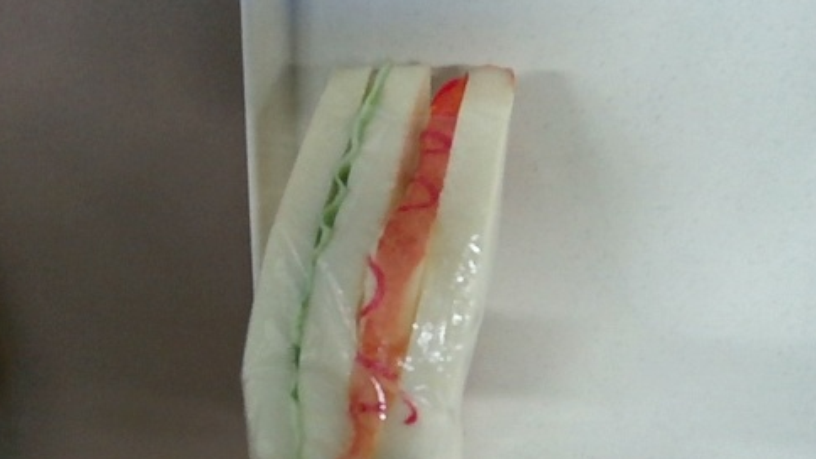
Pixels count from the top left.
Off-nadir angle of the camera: 24°
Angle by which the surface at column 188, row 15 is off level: 0°
